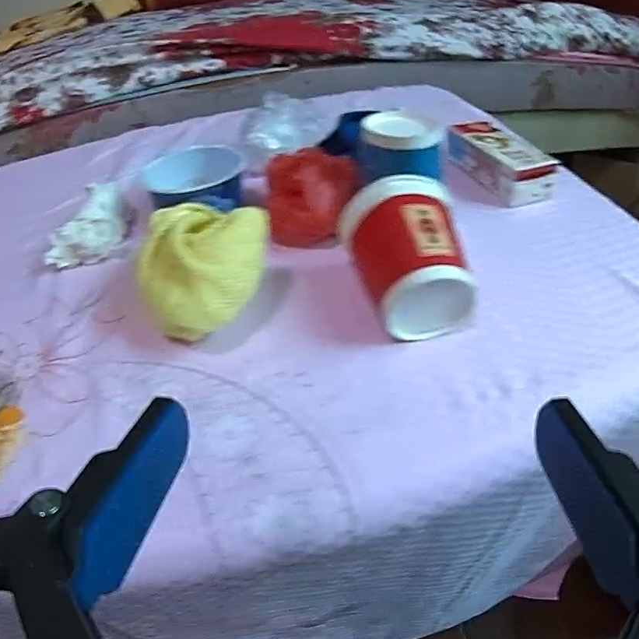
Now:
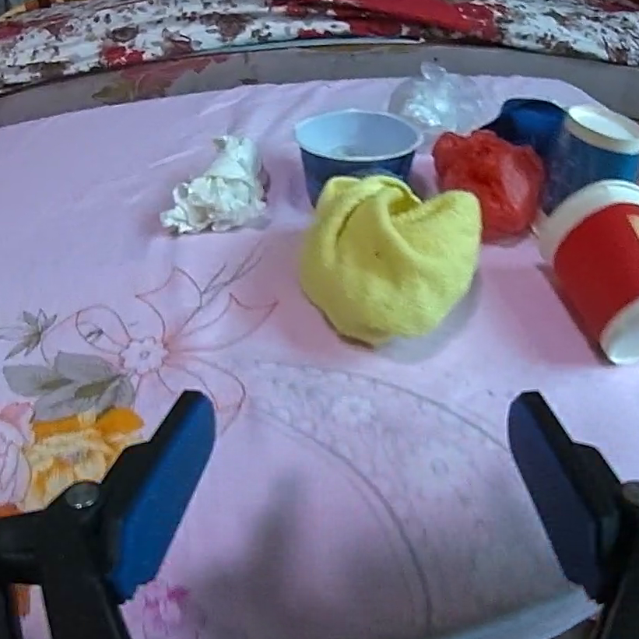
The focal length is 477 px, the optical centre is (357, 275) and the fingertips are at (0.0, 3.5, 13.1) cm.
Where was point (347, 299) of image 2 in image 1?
[156, 306]
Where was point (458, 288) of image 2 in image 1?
[240, 287]
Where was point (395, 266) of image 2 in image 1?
[186, 275]
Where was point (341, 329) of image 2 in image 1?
[164, 331]
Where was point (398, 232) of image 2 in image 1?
[188, 248]
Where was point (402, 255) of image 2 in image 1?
[188, 266]
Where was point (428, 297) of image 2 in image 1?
[212, 297]
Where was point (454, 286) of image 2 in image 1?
[234, 286]
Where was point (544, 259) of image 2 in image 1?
[348, 255]
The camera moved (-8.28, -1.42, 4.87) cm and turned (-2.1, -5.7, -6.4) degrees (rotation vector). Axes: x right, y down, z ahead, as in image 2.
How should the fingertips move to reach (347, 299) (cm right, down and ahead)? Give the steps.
Same point in image 1: (156, 306)
Lens distortion: too large to triangulate
Estimated depth ≈ 21.0 cm
Right of the camera = (x - centre x) × depth / focal length = (347 - 357) × 21.0 / 477 = -0.4 cm
Down from the camera = (y - centre y) × depth / focal length = (299 - 275) × 21.0 / 477 = 1.1 cm
From the fingertips = (right, down, depth) - fingertips = (-0.4, 1.1, 21.0) - (0.0, 3.5, 13.1) = (-0.4, -2.4, 7.9) cm
Is that point where the fingertips would close? no
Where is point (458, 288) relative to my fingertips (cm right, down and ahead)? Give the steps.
Same point in image 1: (240, 287)
Lens distortion: small
With the camera's turn undone = (240, 287) rotated by (2.1, 5.7, 6.4) degrees = (290, 259)
Disparity in x = 290 - 458 = -168 px
Pixels from centre = 290 - 357 = -67 px
Depth = (focal length × move right - pixels from centre × move ahead) / disparity = (477 × (-8.28) - (-67) × 4.87) / (-168) = (-3949.56 - (-326.29)) / (-168) = -3623.27 / (-168) = 21.6 cm
Right of the camera = (x - centre x) × depth / focal length = (458 - 357) × 21.6 / 477 = 4.6 cm
Down from the camera = (y - centre y) × depth / focal length = (288 - 275) × 21.6 / 477 = 0.6 cm
From the fingertips = (right, down, depth) - fingertips = (4.6, 0.6, 21.6) - (0.0, 3.5, 13.1) = (4.6, -2.9, 8.5) cm
Is that point where the fingertips would close? no
